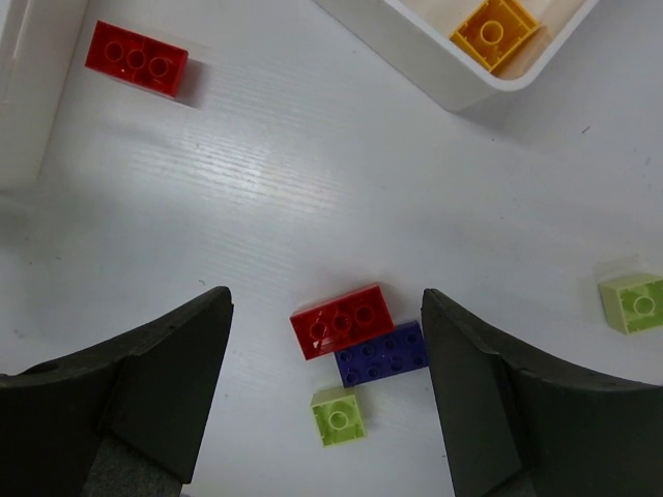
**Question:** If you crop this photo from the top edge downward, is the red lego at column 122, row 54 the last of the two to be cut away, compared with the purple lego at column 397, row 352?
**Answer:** No

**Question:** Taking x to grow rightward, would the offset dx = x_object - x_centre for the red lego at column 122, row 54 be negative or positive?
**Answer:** Negative

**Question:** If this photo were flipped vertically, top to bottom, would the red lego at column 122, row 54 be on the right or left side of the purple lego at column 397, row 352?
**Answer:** Left

